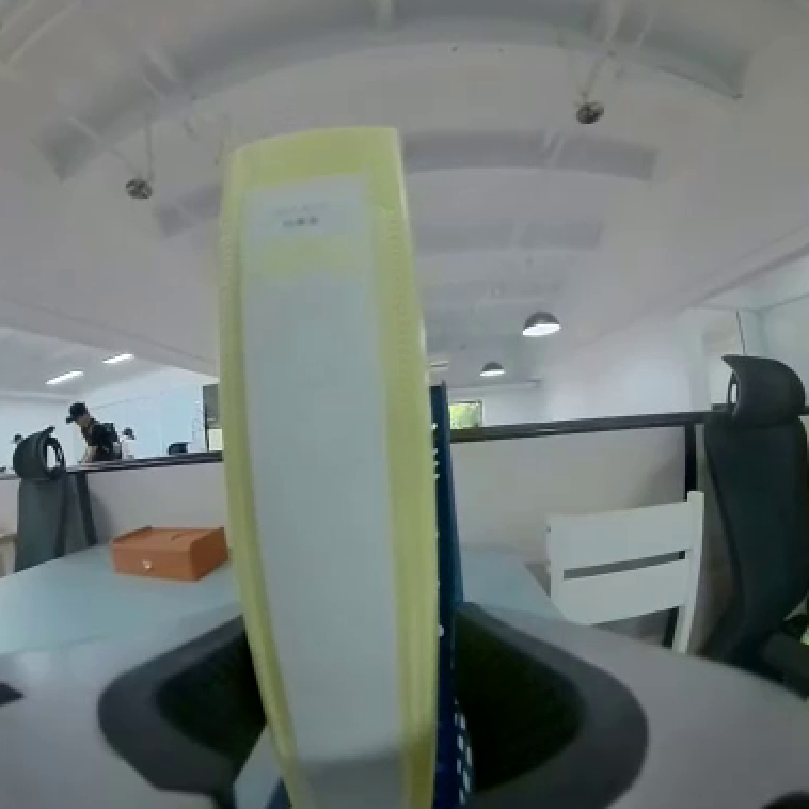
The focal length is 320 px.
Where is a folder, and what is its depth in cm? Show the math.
Location: (323, 487)
Edge pixels: (227, 510), (433, 498)
Size in the image = sqrt((433 - 227)^2 + (510 - 498)^2) = 206 px
Actual size ≈ 4.6 cm
Depth = focal length * actual size / size in the image = 320 * 4.6 / 206 = 7.1 cm
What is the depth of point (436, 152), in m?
2.314
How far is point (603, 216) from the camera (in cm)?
272.5
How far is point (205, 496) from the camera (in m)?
0.805
